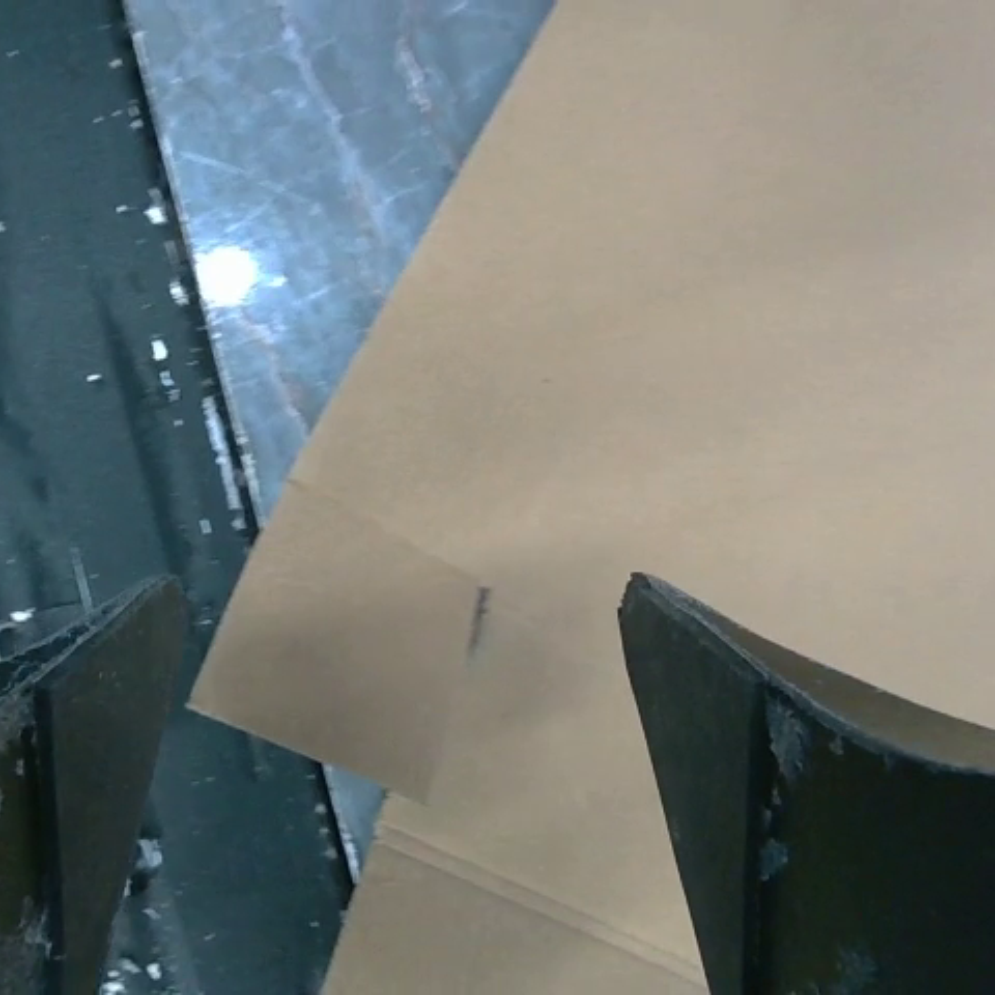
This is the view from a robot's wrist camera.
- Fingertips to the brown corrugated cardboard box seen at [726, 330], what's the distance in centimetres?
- 13.2 centimetres
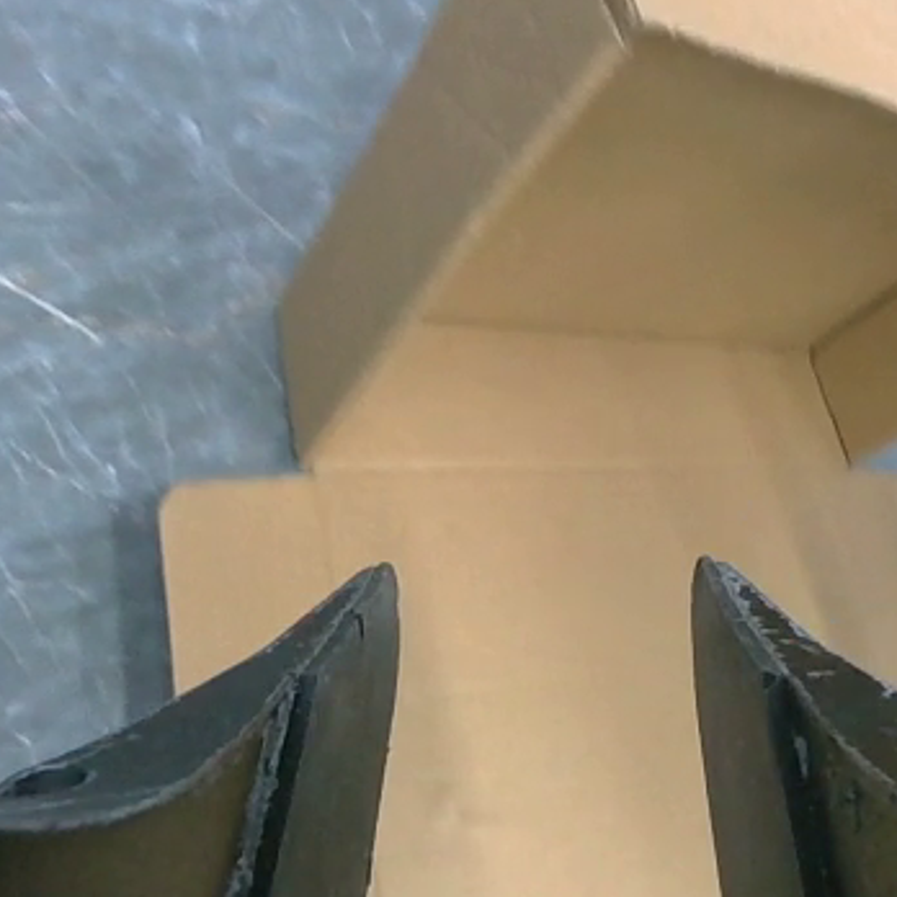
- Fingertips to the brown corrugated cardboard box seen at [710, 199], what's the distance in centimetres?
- 21.8 centimetres
